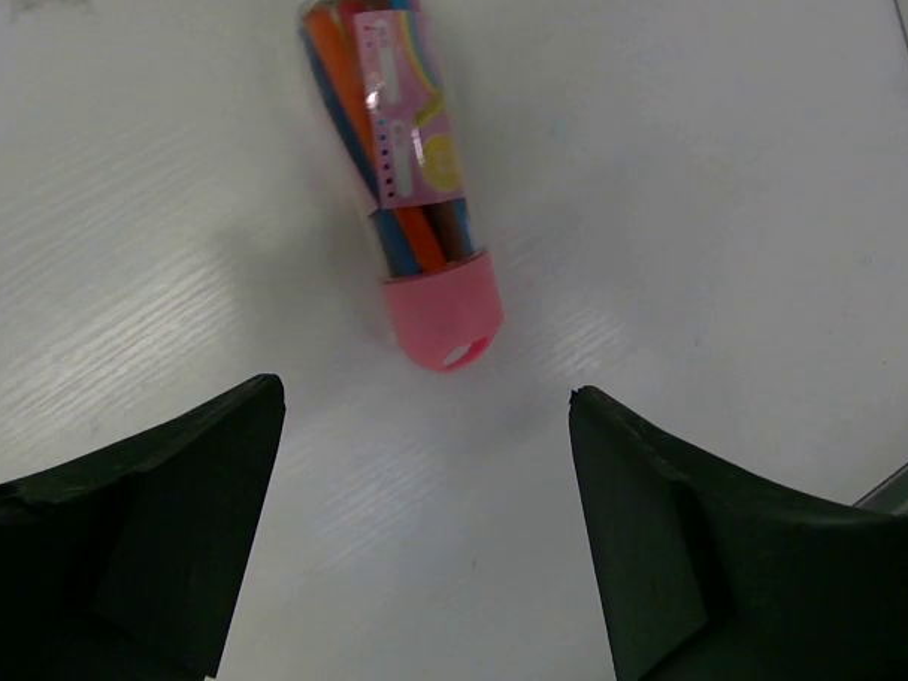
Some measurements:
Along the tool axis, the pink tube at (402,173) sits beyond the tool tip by 7.9 cm.
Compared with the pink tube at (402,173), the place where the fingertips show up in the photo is lower.
